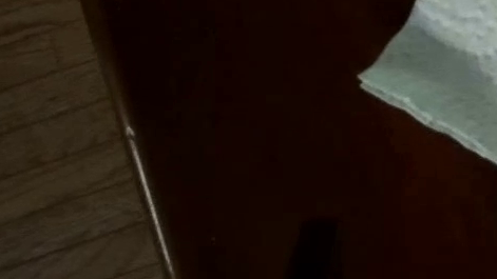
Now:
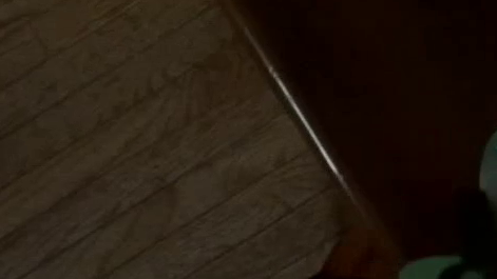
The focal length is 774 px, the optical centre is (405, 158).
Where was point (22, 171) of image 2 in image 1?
[5, 173]
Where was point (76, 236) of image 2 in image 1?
[41, 251]
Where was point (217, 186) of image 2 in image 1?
hidden
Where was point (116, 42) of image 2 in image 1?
hidden
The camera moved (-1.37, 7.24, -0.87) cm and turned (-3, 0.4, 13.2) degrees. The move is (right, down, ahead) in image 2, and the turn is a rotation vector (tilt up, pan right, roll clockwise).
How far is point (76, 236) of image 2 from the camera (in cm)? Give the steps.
Same point in image 1: (41, 251)
Lens distortion: small
Corrected for the turn = (41, 251) rotated by (3, -0.4, -13.2) degrees = (63, 291)
Disparity in y = 291 - 236 = 55 px
Pixels from centre = 291 - 158 = 133 px
Depth = (focal length × move down - pixels from centre × move ahead) / disparity = (774 × 7.24 - 133 × (-0.87)) / 55 = (5603.76 - (-115.71)) / 55 = 5719.47 / 55 = 104.0 cm
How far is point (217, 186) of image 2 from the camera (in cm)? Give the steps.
Same point in image 1: hidden, so can't triangulate
Estimated depth ≈ 102.1 cm
